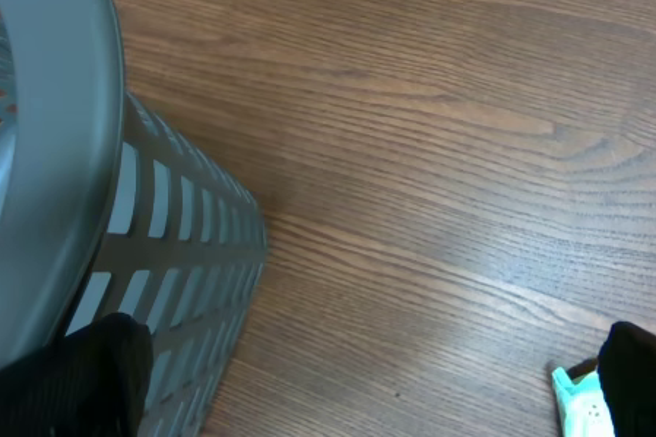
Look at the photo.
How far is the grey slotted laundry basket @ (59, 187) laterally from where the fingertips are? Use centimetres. 5.5 left
